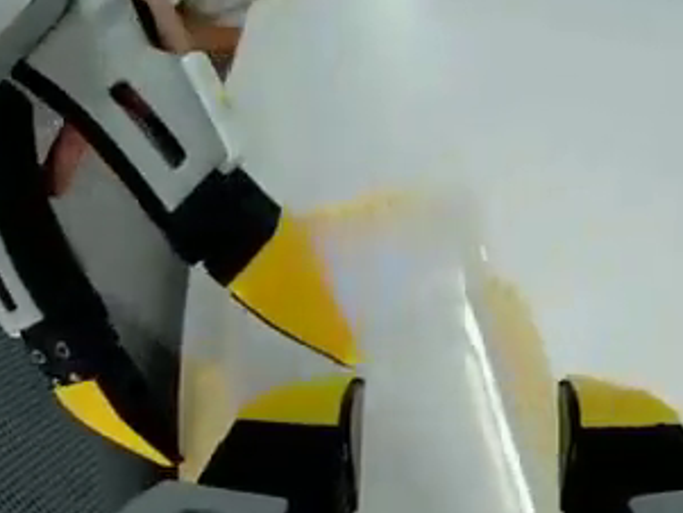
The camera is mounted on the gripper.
As the crow flies, the point at 375,455 to the container located at 429,459 is 0.025 m.
Along the camera's viewing axis, the container located at 429,459 is 0.202 m out.
The Euclidean distance from the point at 439,439 to the point at 316,314 measures 0.111 m.
The distance between the camera and the point at 169,400 comes out to 0.292 m.
Measured in 3D, the distance from the point at 309,405 to the point at 534,21 is 0.395 m.
Of the point at 207,396 and the point at 534,21, the lower depth value goes to the point at 207,396.
Seen from the camera, the point at 439,439 lies at a depth of 0.206 m.
Comparing the point at 309,405 and the point at 375,455, the more distant object is the point at 375,455.
